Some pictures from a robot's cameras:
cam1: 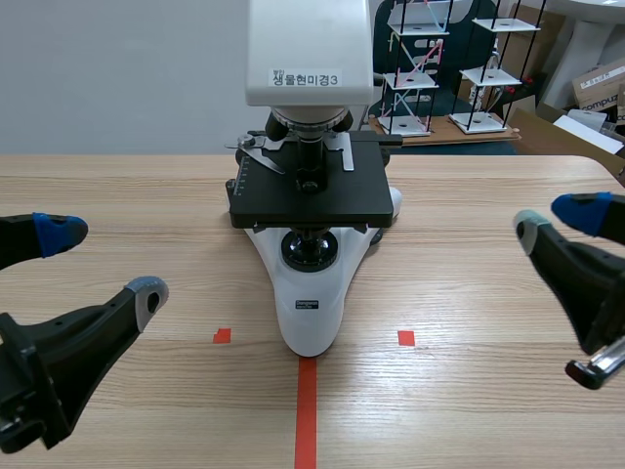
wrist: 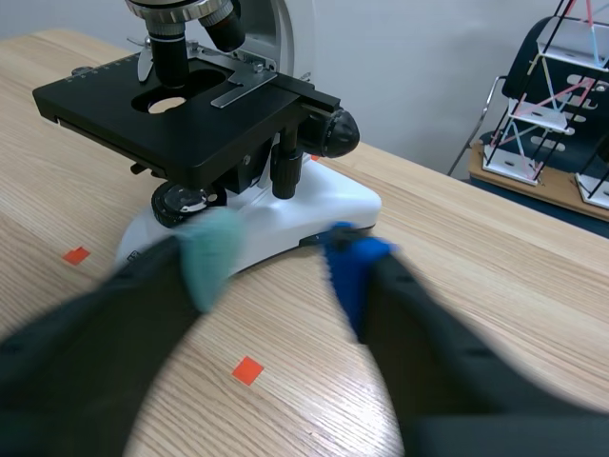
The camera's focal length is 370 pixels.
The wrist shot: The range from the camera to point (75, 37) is 0.77 m.
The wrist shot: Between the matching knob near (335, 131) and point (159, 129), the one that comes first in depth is point (159, 129).
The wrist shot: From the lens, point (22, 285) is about 0.34 m away.
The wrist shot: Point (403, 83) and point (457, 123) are 0.27 m apart.
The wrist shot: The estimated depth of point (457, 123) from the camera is 1.46 m.
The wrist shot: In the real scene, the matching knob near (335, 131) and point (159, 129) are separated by 0.16 m, point to point.
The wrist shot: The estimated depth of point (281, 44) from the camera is 0.30 m.
